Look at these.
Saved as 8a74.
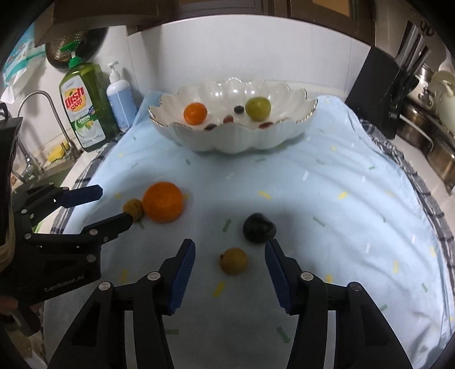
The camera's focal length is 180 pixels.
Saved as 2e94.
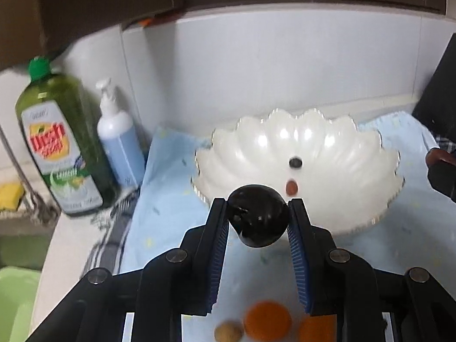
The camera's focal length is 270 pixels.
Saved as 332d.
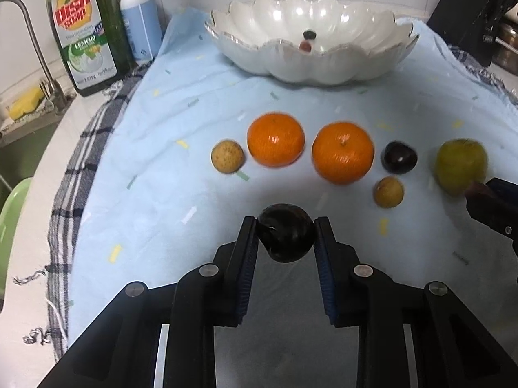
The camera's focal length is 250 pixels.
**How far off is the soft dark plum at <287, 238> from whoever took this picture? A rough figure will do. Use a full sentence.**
The distance from the camera to the soft dark plum at <287, 238> comes out to 11 centimeters.

